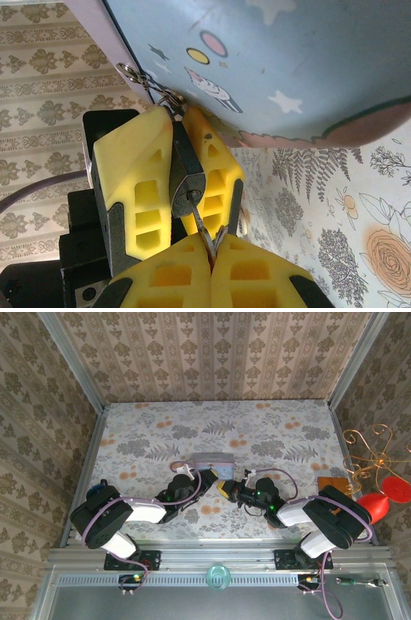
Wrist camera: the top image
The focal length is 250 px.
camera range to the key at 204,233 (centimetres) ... 8.6
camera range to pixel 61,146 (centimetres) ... 67.7
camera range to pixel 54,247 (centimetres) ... 67.0
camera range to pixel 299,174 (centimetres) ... 25.0
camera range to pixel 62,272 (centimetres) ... 12.2
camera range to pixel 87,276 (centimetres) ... 12.7
